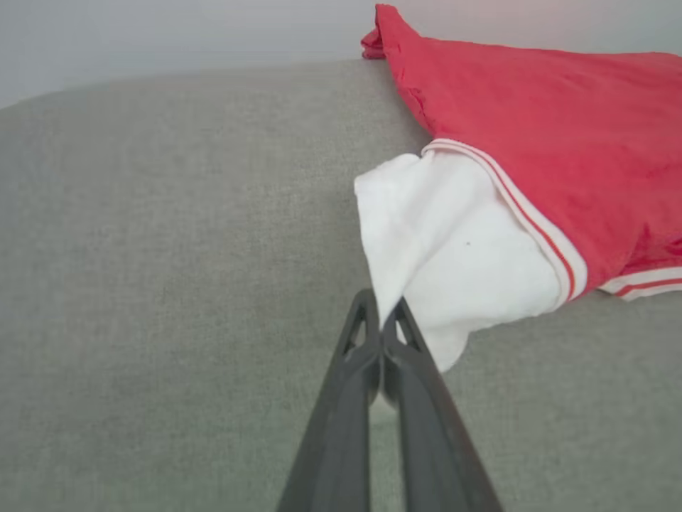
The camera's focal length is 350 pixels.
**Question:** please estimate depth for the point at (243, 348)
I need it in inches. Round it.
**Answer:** That's 7 inches.

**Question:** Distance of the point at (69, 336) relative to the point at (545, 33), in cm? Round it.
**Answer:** Close to 57 centimetres.

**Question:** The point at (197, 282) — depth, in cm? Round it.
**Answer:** 21 centimetres, roughly.

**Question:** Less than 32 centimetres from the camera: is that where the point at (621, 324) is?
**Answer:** Yes.

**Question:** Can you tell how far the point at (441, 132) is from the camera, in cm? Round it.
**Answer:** It's 21 centimetres away.

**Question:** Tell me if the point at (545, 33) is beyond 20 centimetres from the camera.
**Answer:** Yes.

